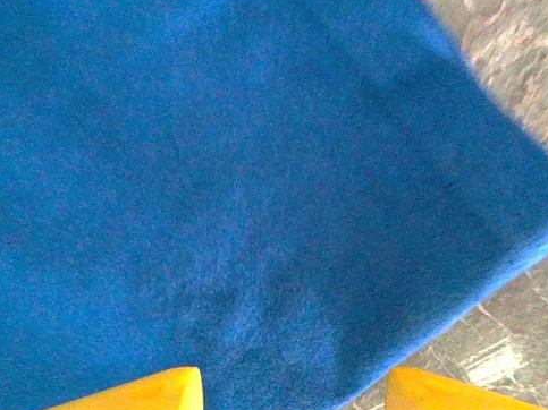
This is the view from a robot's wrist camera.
1. Give me the depth of pixel <150, 35>. (Unit: inches) No need to be exact. Reply in plain English.
Maybe 4in.
2. Can you tell how far pixel <49, 402> is from the camera, in inches? No need to be exact. Reply in plain English.
About 5in.
3. Where along the depth axis is pixel <36, 344>, counting from the camera, in inches? No need to be exact. Reply in plain English.
It's 5in away.
4. Find the real distance, not the image one, between pixel <36, 344> and pixel <381, 83>. (Unit: inches) No need to be exact. Reply in plain English.
They're about 4in apart.
5. distance camera pixel <381, 83>
(Unit: inches) No need to be exact. Reply in plain English.
I'd estimate 4in.
6. Quick one: depth of pixel <9, 298>, in inches? No need to be exact. Reply in plain English.
Somewhere near 5in.
